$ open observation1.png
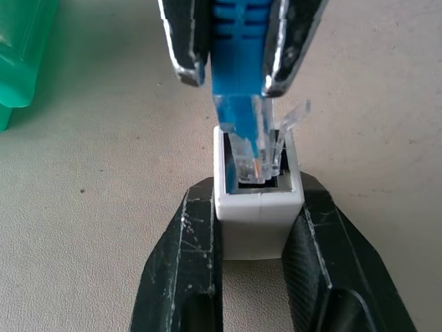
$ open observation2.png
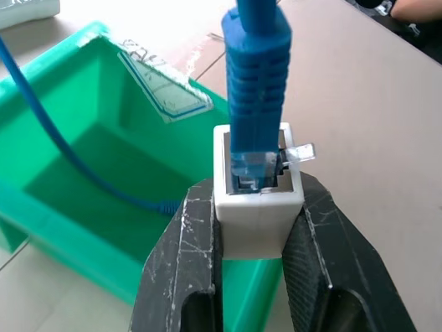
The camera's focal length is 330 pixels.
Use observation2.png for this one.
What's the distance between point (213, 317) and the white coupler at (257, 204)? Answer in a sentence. My estimate is 2.4 cm.
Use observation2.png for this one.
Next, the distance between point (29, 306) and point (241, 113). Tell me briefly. roughly 18.1 cm
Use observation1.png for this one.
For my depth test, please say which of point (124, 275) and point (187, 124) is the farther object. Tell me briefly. Looks like point (187, 124).
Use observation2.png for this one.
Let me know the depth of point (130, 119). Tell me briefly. 22.7 cm or so.
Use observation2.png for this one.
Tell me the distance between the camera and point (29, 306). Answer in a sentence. The camera is 17.8 cm from point (29, 306).
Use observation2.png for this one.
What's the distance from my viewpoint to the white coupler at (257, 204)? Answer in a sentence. The white coupler at (257, 204) sits about 7.1 cm away.
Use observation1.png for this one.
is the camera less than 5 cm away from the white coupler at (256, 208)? No.
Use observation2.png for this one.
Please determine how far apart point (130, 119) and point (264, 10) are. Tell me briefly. About 18.7 cm apart.
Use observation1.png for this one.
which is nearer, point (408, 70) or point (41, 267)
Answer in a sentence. Point (41, 267) is closer.
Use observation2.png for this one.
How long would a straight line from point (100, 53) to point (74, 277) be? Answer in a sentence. It's about 13.7 cm.
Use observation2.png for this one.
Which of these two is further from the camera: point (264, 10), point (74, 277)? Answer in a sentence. Point (74, 277), it's more distant.
